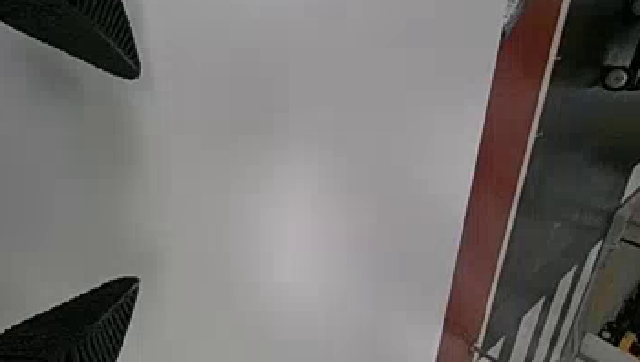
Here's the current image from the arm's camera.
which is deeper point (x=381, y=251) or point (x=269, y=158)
Point (x=381, y=251)
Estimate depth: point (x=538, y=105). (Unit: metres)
2.67 meters
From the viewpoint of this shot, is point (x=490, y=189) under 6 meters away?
Yes
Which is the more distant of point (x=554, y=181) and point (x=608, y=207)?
Point (x=608, y=207)
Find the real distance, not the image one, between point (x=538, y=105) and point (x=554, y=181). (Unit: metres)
1.02 meters
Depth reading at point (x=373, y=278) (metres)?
0.41 meters
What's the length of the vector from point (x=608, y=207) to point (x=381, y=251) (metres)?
5.78 meters
